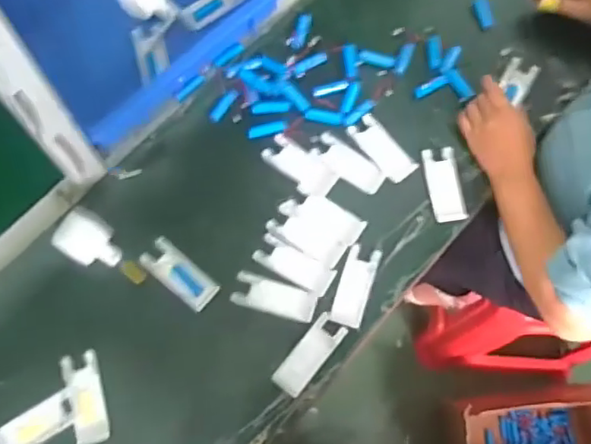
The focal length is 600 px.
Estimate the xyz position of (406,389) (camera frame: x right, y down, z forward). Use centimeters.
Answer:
(29.5, 44.5, 160.6)

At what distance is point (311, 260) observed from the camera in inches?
31.84

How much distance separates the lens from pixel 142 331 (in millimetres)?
789

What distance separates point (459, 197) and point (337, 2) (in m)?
0.371

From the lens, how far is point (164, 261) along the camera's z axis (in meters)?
0.806

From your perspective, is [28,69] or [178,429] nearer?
[28,69]

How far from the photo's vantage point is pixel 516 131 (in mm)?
829

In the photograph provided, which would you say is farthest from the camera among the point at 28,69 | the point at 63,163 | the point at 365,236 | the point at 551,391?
the point at 551,391

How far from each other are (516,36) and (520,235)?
0.371m

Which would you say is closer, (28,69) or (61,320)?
(28,69)

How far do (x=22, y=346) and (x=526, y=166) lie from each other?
27.57 inches

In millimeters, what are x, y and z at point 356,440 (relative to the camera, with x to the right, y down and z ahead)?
(163, 581, 1609)

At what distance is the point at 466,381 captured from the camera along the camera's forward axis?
1578 mm

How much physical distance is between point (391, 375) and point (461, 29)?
974mm

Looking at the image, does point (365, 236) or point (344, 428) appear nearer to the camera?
point (365, 236)

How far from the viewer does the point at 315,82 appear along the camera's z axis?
89.1cm

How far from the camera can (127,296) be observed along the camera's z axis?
0.790 m

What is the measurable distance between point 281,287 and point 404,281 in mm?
167

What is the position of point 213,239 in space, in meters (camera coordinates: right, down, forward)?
(-0.111, 0.023, 0.824)

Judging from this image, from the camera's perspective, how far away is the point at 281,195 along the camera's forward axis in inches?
33.14

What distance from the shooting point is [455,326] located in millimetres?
1454

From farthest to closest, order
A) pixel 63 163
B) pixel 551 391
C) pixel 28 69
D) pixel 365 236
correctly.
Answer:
pixel 551 391 > pixel 365 236 > pixel 63 163 > pixel 28 69

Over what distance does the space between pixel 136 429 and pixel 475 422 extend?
106.3 centimetres
